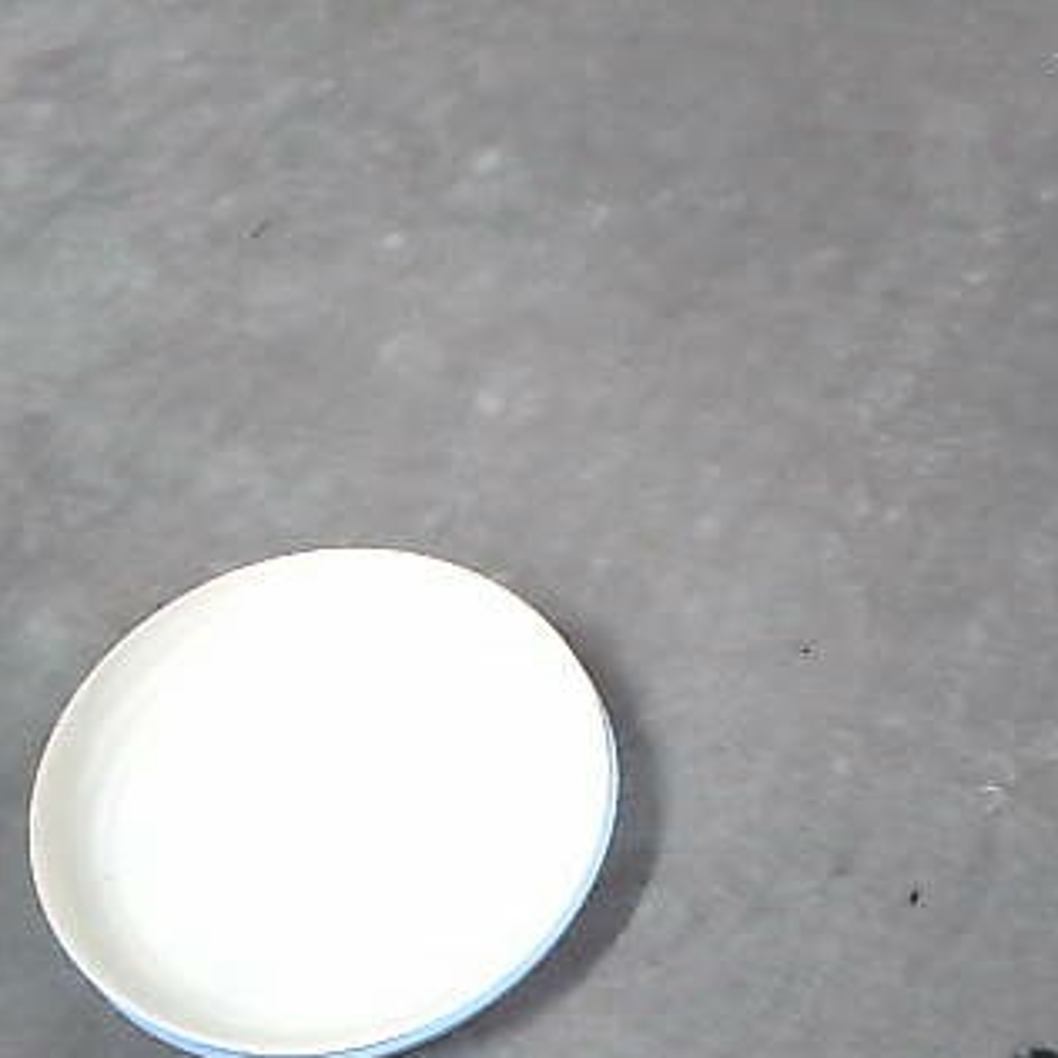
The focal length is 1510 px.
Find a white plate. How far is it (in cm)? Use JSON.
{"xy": [326, 798], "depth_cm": 53.9}
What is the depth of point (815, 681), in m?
0.538
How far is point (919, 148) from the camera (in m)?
0.704
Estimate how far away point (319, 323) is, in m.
0.716
